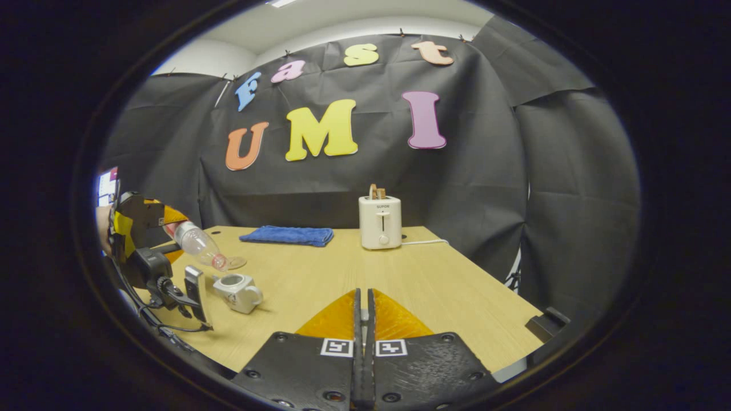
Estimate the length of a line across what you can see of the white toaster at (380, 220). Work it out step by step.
Actual size ≈ 12.9 cm
Edges: (359, 222), (401, 220)
Apparent size = √((401 - 359)² + (222 - 220)²) = 42 px
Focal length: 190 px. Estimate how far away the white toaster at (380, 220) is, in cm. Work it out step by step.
Distance from the camera = focal length · actual size / apparent size = 190 · 12.9 / 42 = 58.4 cm
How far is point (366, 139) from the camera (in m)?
0.747
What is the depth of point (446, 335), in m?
0.068
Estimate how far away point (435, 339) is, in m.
0.066
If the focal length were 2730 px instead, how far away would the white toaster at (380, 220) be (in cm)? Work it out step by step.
Distance from the camera = focal length · actual size / apparent size = 2730 · 12.9 / 42 = 838.5 cm
